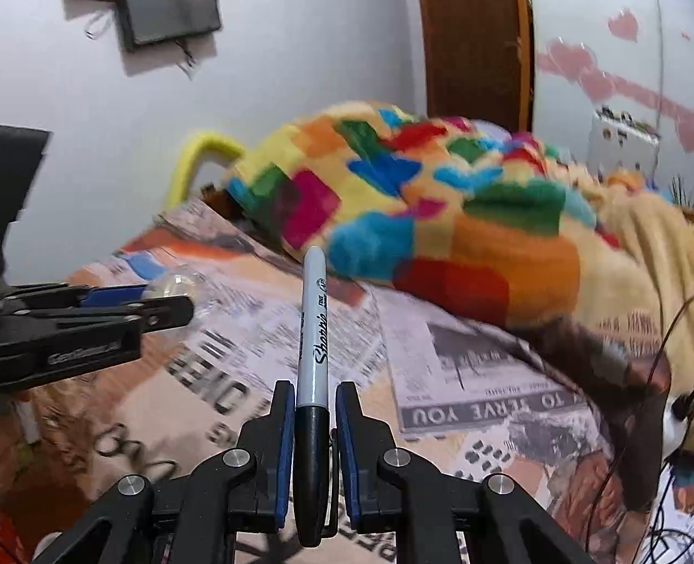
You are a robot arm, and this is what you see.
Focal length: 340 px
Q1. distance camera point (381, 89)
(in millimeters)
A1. 2114 millimeters

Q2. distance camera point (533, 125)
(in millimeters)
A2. 1618 millimeters

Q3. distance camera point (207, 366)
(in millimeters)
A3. 359 millimeters

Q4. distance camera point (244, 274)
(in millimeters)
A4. 492 millimeters

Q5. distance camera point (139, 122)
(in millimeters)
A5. 980 millimeters

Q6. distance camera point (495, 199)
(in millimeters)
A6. 454 millimeters

